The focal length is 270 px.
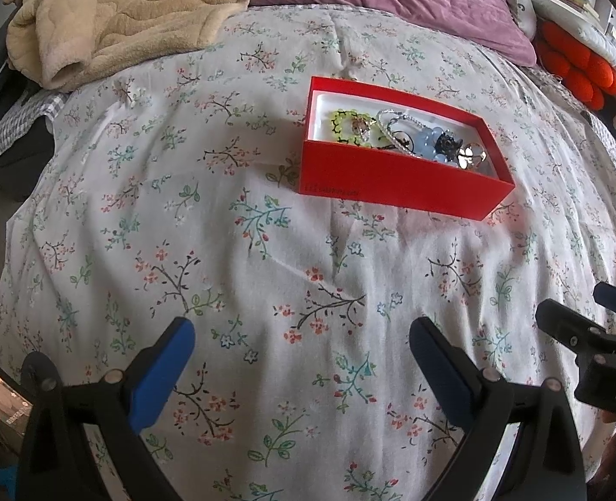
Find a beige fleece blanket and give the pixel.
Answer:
[109,22]

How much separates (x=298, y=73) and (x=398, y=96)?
0.157 metres

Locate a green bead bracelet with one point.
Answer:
(346, 126)

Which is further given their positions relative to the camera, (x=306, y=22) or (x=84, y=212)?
(x=306, y=22)

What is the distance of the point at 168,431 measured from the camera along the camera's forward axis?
126mm

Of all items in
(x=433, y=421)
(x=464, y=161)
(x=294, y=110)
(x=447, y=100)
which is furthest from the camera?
(x=447, y=100)

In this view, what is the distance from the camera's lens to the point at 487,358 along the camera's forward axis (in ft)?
0.511

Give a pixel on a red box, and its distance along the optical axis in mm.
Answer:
(397, 182), 184 mm

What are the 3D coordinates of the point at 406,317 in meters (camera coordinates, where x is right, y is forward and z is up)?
(0.070, 0.173, -0.047)

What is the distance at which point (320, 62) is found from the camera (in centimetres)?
28.9

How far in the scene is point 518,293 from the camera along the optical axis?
18.0 centimetres

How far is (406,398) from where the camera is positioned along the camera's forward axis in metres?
0.148

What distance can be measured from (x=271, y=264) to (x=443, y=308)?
13.0 centimetres

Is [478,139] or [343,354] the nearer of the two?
[343,354]

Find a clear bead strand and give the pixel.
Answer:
(397, 124)

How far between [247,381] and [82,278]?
0.581 feet

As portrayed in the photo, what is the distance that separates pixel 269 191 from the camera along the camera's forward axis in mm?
200

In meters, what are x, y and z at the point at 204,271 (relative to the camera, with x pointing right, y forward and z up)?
(-0.073, 0.177, -0.015)

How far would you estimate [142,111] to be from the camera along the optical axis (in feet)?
0.913

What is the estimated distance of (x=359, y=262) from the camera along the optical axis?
0.600ft

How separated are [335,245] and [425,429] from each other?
5.85 inches
